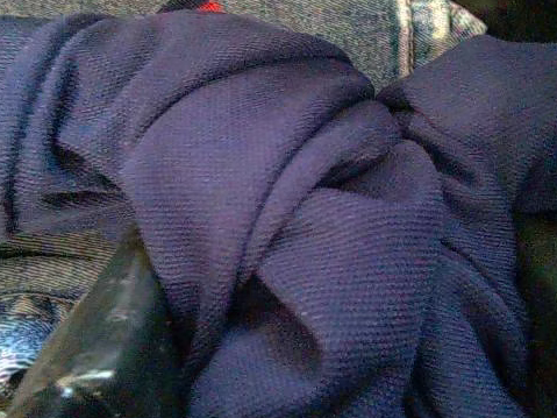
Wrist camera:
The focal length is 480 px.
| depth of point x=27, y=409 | 0.055 metres |
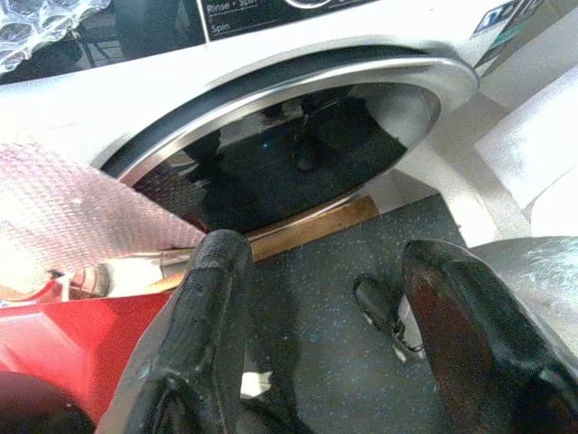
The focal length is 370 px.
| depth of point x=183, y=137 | 0.265 metres |
